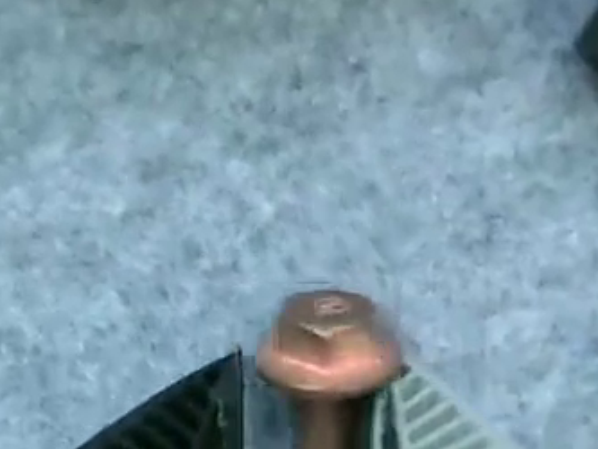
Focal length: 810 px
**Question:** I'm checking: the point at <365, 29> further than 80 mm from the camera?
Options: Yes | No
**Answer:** Yes

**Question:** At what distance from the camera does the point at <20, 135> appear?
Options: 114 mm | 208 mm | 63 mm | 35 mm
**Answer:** 114 mm

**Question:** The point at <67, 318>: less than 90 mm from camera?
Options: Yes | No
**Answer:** No

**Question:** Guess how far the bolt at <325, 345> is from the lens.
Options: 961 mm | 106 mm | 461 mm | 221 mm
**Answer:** 106 mm

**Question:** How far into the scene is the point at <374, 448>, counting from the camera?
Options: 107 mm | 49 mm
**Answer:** 107 mm

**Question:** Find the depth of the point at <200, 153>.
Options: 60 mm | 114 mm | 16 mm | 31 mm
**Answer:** 114 mm

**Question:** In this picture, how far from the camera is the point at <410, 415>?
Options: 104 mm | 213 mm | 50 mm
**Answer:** 104 mm

